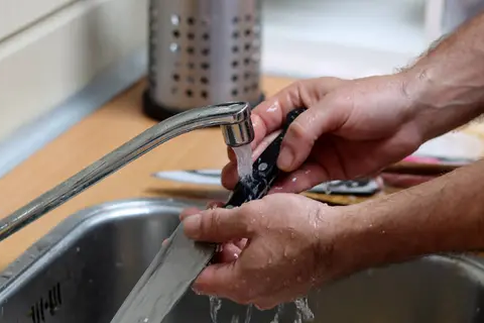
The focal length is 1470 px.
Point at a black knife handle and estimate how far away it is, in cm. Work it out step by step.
Location: (262, 170)
Endpoints: (237, 206), (301, 108)
Size in pixels = √((301 − 237)² + (206 − 108)²) = 117 px
Real size ≈ 9.0 cm
Distance from the camera = focal length × real size ÷ size in pixels = 1470 × 9.0 ÷ 117 = 113.1 cm
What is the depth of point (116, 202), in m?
1.269
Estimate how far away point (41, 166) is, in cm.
133.3
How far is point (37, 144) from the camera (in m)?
1.376
